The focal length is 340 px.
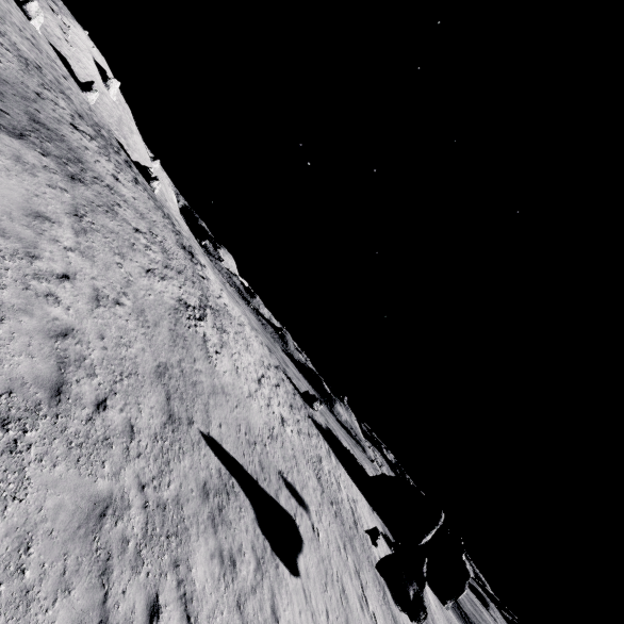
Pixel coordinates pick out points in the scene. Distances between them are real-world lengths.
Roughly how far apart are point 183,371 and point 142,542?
277 inches

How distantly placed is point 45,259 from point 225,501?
865 cm

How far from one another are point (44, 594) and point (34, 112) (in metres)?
17.2

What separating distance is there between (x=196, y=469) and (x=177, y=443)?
976 millimetres

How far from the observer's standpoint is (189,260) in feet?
82.8

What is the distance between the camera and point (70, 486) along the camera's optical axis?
597cm

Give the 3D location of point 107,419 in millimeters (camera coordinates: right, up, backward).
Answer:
(-4721, -2441, -7795)

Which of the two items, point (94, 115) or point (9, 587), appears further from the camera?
point (94, 115)

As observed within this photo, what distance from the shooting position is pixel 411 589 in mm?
16085

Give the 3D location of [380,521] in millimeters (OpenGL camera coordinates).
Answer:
(7509, -23175, -38516)

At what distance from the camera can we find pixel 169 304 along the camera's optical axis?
15745mm

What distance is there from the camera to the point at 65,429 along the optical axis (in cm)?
653

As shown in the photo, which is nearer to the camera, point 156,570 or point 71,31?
point 156,570

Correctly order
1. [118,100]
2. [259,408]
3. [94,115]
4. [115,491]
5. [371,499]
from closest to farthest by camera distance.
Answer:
[115,491] → [259,408] → [94,115] → [371,499] → [118,100]

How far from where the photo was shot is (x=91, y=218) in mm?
12752

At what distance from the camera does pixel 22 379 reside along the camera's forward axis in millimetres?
6261

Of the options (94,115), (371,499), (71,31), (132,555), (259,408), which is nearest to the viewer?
(132,555)

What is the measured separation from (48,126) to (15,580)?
55.5ft

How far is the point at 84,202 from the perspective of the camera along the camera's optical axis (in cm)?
1300

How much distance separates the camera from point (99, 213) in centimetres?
1375

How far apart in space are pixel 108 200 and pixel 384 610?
27521 mm

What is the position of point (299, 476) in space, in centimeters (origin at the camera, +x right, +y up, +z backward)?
(-76, -942, -1979)

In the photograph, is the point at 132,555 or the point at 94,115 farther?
the point at 94,115
